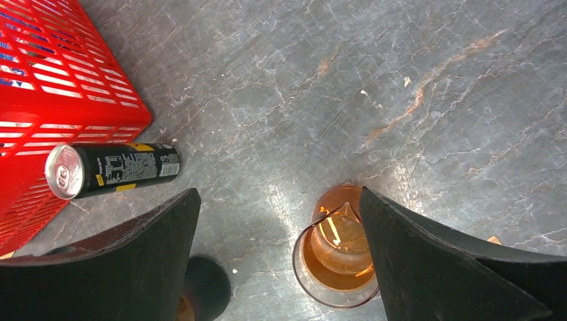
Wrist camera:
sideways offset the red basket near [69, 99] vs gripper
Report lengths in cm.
21.1 cm left
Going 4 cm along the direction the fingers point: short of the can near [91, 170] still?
Yep
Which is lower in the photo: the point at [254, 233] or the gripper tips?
The point at [254, 233]
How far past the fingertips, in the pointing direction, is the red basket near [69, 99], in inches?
Approximately 5.9 in
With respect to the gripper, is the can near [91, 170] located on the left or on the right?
Left
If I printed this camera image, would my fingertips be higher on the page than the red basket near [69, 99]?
Nope
